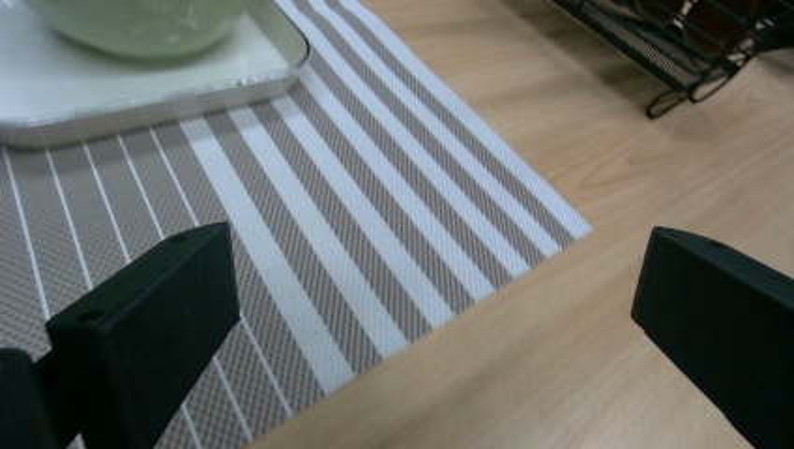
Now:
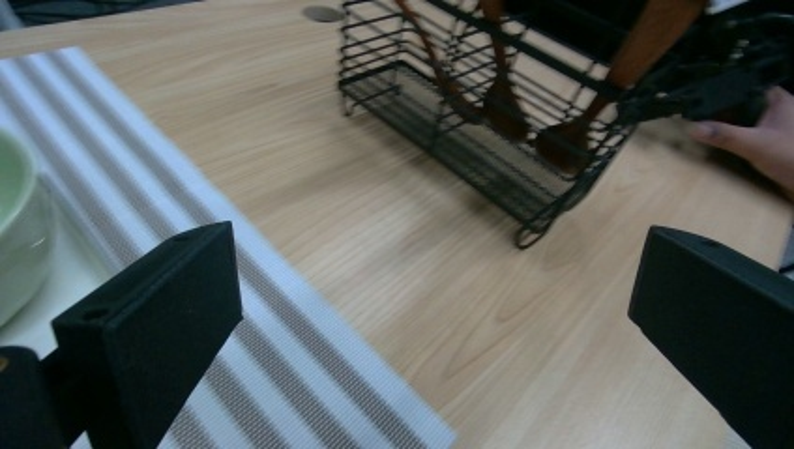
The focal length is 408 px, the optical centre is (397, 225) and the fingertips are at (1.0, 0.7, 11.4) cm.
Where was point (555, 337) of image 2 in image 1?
[684, 188]
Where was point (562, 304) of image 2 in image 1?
[692, 167]
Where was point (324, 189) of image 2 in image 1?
[466, 34]
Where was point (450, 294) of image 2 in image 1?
[584, 133]
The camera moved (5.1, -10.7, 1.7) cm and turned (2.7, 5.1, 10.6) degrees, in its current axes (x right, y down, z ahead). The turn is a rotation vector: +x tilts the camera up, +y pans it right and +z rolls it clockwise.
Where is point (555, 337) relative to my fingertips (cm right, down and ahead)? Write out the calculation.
Match in image 1: (684, 188)
Lens distortion: small
Corrected for the turn = (684, 188) rotated by (-2.7, -5.1, -10.6) degrees = (622, 163)
Shift in y = 163 − 337 = -174 px
Pixels from centre = 163 − 225 = -62 px
Depth = (focal length × move down − pixels from centre × move ahead) ÷ shift = (408 × (-10.7) − (-62) × 1.7) ÷ (-174) = (-4365.6 − (-105.4)) ÷ (-174) = -4260.2 ÷ (-174) = 24.5 cm
Right of the camera = (x − centre x) × depth ÷ focal length = (555 − 397) × 24.5 ÷ 408 = 9.5 cm
Down from the camera = (y − centre y) × depth ÷ focal length = (337 − 225) × 24.5 ÷ 408 = 6.7 cm
Offset = (right, down, depth) − fingertips = (9.5, 6.7, 24.5) − (1.0, 0.7, 11.4) = (8.5, 6.0, 13.1) cm
Is that point where the fingertips would close? no
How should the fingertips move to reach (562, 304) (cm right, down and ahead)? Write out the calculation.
Match in image 1: (692, 167)
Lens distortion: small
Corrected for the turn = (692, 167) rotated by (-2.7, -5.1, -10.6) degrees = (625, 142)
Shift in y = 142 − 304 = -162 px
Pixels from centre = 142 − 225 = -83 px
Depth = (focal length × move down − pixels from centre × move ahead) ÷ shift = (408 × (-10.7) − (-83) × 1.7) ÷ (-162) = (-4365.6 − (-141.1)) ÷ (-162) = -4224.5 ÷ (-162) = 26.1 cm
Right of the camera ≈ 10.7 cm
Down from the camera ≈ 5.1 cm
Offset = (right, down, depth) − fingertips = (10.7, 5.1, 26.1) − (1.0, 0.7, 11.4) = (9.7, 4.4, 14.7) cm
Is that point where the fingertips would close? no
